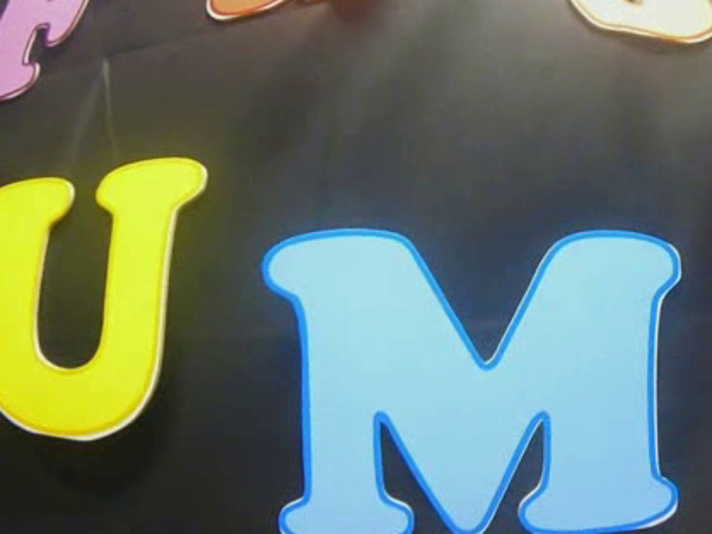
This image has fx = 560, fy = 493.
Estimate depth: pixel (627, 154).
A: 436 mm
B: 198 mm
A
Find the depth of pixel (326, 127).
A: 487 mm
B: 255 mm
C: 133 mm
A
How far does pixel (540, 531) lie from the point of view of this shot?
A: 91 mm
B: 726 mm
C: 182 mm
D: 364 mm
D
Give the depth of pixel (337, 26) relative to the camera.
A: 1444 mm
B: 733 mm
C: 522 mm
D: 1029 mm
C
